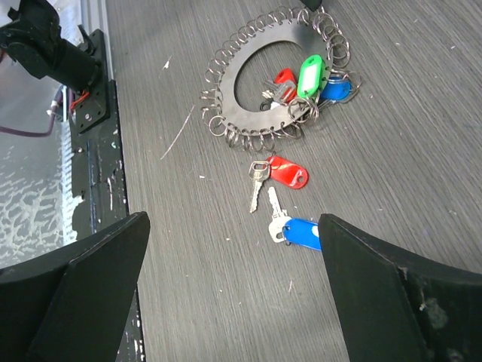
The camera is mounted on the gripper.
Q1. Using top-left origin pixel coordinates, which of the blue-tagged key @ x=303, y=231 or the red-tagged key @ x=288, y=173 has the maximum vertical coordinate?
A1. The blue-tagged key

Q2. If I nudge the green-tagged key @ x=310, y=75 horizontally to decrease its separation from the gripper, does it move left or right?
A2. Left

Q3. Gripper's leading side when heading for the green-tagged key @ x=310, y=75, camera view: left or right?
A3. Right

